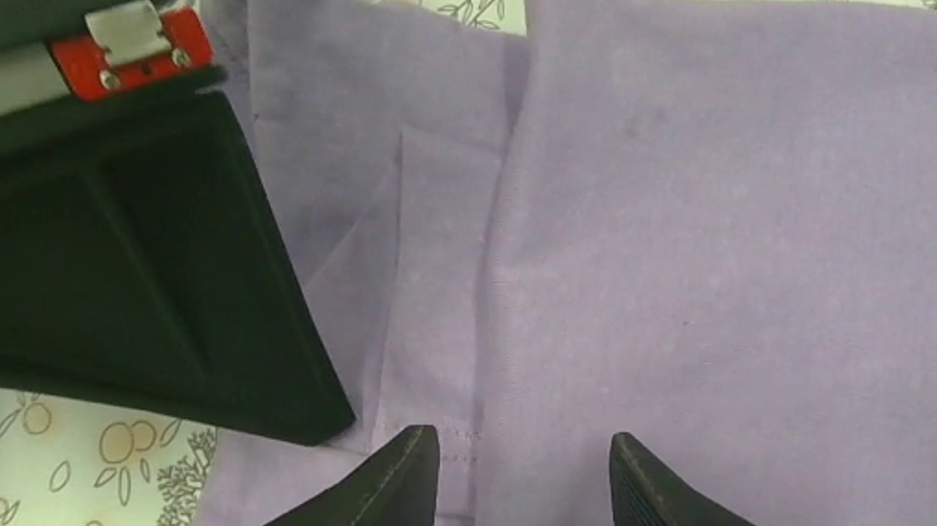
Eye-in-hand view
Is the purple cloth at (798,241) found on the right side of the jaws from the camera's view? Answer: Yes.
Does the TCP fall short of the purple cloth at (798,241) after 40 mm along its heading? Answer: Yes.
